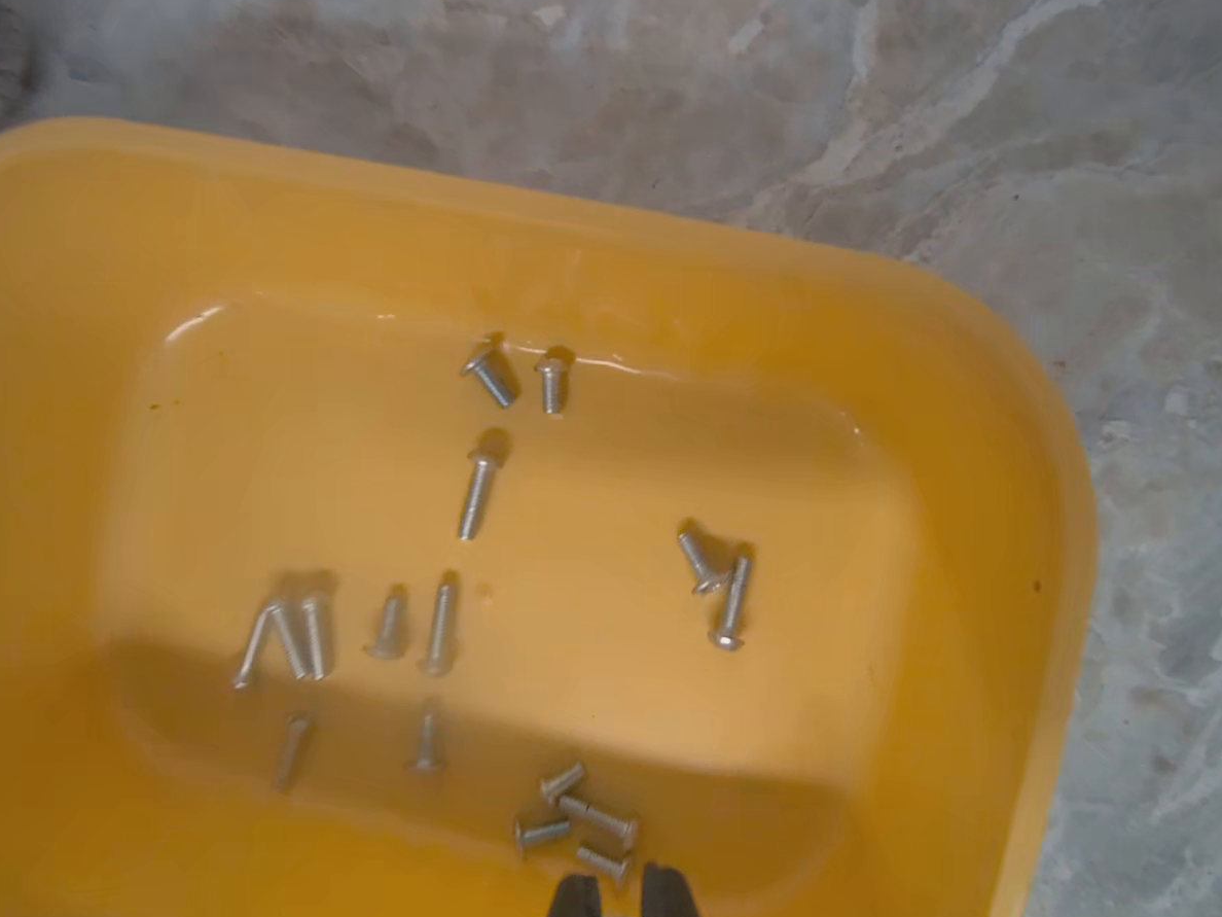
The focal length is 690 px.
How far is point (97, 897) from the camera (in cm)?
17.6
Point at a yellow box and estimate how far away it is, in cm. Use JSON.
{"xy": [163, 409], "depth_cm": 20.8}
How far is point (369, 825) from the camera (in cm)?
20.7
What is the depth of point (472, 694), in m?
0.203
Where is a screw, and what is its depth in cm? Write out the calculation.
Position in the image: (575, 808)
Endpoints: (566, 793), (637, 837)
Apparent size = √((637 − 566)² + (837 − 793)²) = 84 px
True size ≈ 2.3 cm
Distance = focal length × true size ÷ apparent size = 690 × 2.3 ÷ 84 = 18.9 cm
